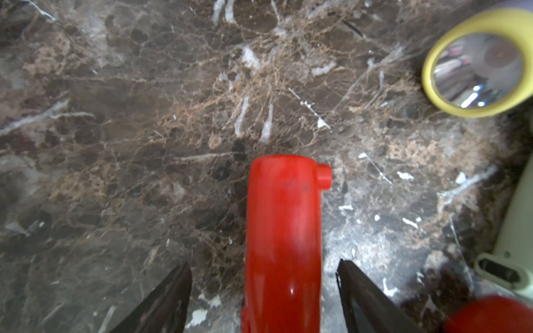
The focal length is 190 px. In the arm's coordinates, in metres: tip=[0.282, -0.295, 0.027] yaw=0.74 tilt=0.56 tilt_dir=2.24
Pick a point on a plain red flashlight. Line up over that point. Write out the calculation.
Plain red flashlight: at (284, 224)
Going straight down, the gripper lands at: (264, 271)
Error right in the picture ≈ 0.007 m
Error up in the picture ≈ 0.026 m
Picture right, in the arm's axes = (cos(yaw), sin(yaw)) = (cos(0.74), sin(0.74)) = (0.738, 0.674)
Picture up, in the arm's axes = (-sin(yaw), cos(yaw)) = (-0.674, 0.738)
Move = error right × picture right + error up × picture up = 0.007 × (0.738, 0.674) + 0.026 × (-0.674, 0.738) = (-0.012, 0.024) m
Goal = tip + move = (0.282, -0.295) + (-0.012, 0.024) = (0.270, -0.271) m
Distance to move = √((-0.012)² + 0.024²) = 0.027 m
Lined up already (within 0.02 m)? 0.027 ≥ 0.02, so no
